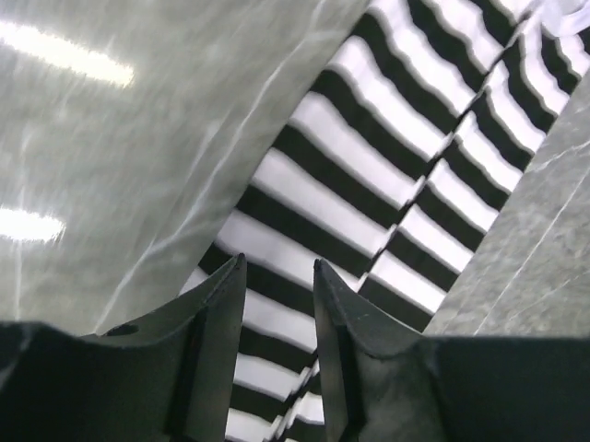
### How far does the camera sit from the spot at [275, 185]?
21.3 centimeters

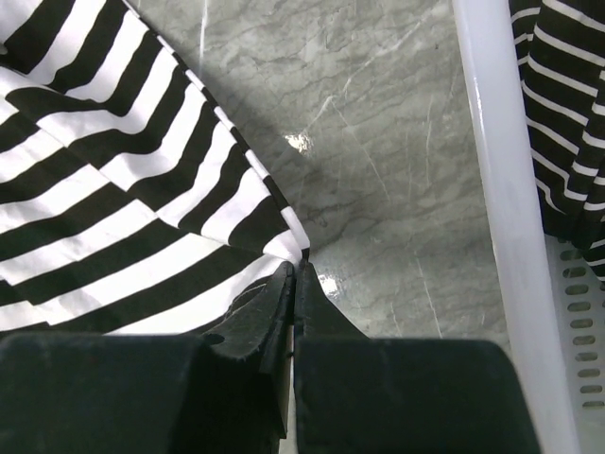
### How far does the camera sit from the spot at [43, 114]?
21.2 centimeters

